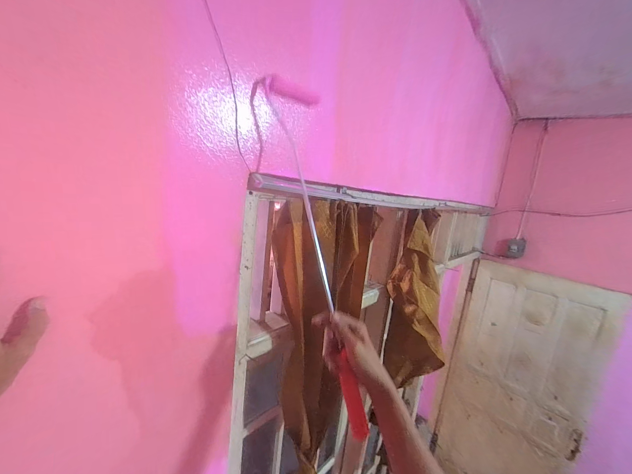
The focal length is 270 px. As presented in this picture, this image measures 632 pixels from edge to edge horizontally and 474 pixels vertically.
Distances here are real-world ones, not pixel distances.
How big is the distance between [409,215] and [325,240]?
1.497 ft

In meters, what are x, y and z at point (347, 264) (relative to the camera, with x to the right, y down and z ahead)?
(0.076, 0.066, 0.639)

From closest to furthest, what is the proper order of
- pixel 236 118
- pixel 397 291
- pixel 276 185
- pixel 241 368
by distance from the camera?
pixel 236 118
pixel 276 185
pixel 241 368
pixel 397 291

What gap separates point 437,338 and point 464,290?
1384mm

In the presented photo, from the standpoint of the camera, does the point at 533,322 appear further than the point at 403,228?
Yes

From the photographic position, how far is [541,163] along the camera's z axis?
1536mm

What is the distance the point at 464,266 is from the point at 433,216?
1.37 meters

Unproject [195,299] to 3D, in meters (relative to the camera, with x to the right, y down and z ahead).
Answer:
(-0.191, 0.098, 0.419)

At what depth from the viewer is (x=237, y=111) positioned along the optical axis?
0.40 m

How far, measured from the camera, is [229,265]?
1.463 feet

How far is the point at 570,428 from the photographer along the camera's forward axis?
177.3cm

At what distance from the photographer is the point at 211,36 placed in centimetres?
35.7

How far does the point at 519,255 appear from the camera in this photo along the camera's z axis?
6.070 feet

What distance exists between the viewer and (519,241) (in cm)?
179.7

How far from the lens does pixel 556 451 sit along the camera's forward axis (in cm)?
184.3

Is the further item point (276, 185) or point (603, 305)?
point (603, 305)

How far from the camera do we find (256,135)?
0.44 metres

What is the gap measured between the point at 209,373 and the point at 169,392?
64 mm

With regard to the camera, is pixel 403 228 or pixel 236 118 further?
pixel 403 228

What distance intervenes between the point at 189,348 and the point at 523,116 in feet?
7.20

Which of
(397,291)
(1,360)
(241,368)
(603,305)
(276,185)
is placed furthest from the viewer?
(603,305)

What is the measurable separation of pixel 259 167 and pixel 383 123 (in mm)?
398

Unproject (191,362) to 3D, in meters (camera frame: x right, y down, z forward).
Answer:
(-0.204, 0.207, 0.437)
